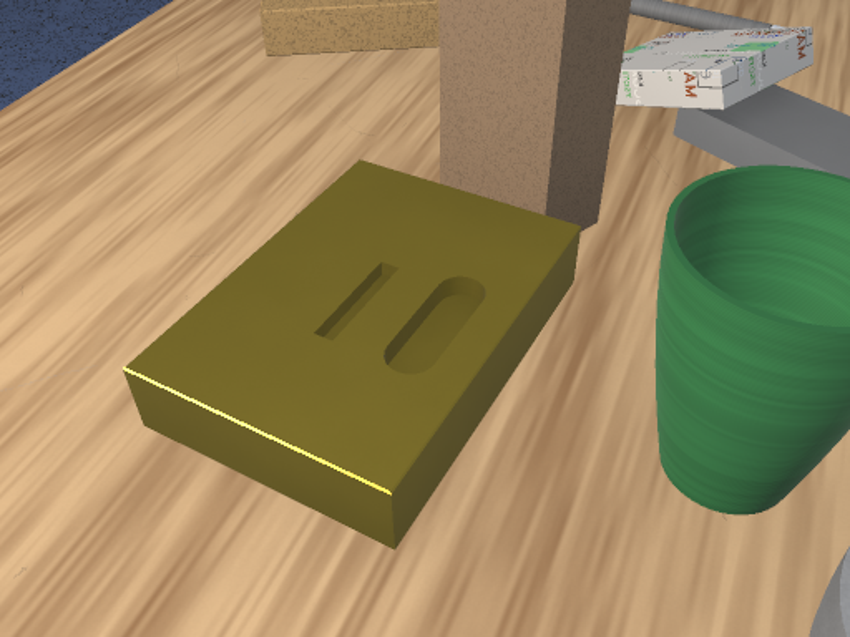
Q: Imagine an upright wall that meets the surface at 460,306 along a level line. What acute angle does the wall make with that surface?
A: roughly 90 deg
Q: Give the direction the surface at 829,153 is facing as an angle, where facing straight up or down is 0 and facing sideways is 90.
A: roughly 0 deg
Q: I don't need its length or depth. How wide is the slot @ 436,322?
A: roughly 1.5 cm
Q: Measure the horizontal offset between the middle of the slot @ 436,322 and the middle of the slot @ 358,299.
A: roughly 2.6 cm
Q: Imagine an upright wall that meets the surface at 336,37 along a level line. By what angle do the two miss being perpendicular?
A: roughly 90 deg
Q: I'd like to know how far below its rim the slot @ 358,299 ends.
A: roughly 0.5 cm
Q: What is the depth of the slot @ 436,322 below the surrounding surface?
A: roughly 0.8 cm
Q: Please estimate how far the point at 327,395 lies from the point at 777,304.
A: roughly 12.4 cm
